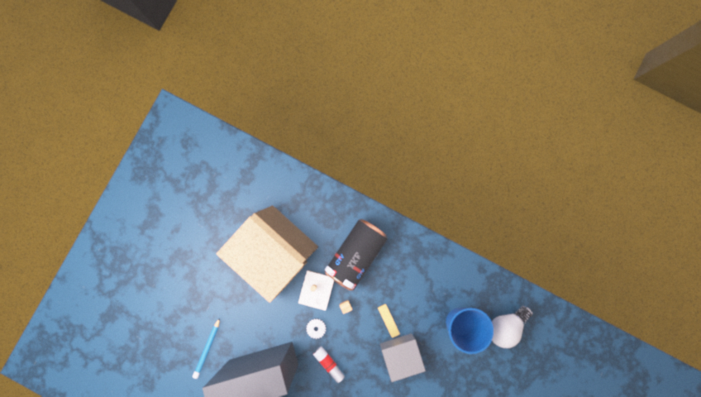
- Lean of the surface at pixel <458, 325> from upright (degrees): 90
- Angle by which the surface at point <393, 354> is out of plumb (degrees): 90
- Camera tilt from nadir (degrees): 4
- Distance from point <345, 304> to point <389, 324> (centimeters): 9.3
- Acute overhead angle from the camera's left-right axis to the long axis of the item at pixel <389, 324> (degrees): 65
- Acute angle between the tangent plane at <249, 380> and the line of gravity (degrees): 90
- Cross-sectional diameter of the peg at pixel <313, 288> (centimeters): 1.2
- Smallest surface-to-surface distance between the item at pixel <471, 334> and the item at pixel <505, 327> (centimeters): 1.6
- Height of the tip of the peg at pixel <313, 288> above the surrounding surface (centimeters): 2.9
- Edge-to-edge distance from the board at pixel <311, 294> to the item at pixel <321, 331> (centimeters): 2.1
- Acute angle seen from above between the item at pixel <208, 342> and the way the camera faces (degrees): 20
